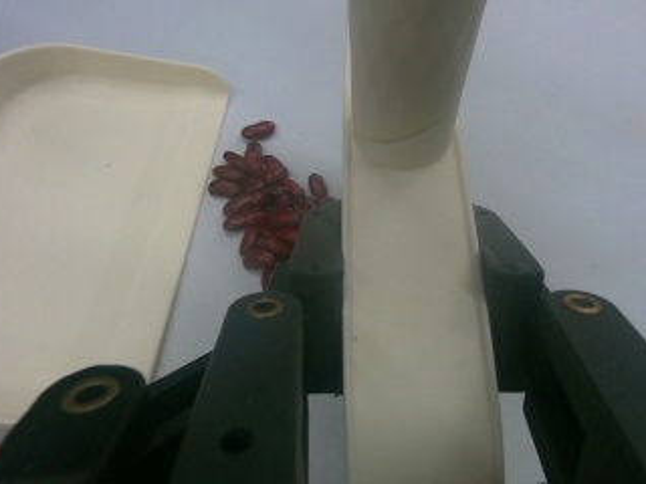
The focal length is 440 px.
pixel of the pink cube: No pink cube in view
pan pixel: <59, 220>
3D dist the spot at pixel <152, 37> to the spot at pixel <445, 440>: 0.281 m
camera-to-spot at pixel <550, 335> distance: 0.067 m
